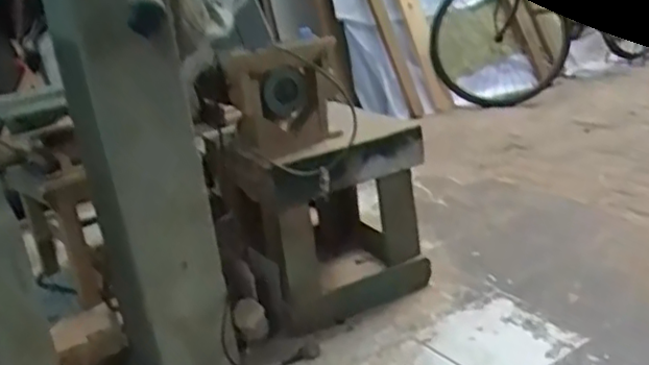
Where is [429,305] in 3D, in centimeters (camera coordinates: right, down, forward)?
(26.7, 31.3, 172.9)

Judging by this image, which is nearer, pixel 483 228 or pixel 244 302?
pixel 244 302

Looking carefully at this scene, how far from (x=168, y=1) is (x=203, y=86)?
0.875 metres

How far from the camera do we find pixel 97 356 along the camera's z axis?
1710mm

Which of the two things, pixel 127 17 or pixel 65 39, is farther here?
pixel 65 39

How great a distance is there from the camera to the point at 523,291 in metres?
1.779

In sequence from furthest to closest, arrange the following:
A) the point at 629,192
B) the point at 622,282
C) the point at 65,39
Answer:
the point at 629,192, the point at 622,282, the point at 65,39

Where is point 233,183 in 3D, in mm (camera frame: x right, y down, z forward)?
(-226, 1, 1683)

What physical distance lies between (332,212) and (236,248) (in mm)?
366

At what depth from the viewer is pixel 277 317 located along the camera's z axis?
1.647 m

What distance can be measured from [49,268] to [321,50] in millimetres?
1285

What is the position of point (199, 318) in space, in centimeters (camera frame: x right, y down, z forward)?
(-26.8, 29.3, 145.7)

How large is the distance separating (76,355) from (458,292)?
98.0 cm

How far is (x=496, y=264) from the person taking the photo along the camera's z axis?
1941mm

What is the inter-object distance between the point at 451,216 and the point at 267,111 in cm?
91.4

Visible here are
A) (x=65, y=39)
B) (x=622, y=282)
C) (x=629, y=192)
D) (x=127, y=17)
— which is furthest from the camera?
(x=629, y=192)

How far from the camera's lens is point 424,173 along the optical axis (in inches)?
106.15

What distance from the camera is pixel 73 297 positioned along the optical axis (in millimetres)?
2194

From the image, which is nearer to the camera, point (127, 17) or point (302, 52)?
point (127, 17)

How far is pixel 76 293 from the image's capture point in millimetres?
2228

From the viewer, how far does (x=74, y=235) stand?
207.6cm

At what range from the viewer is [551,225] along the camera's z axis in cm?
215.1

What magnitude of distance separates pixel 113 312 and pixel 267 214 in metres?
0.507
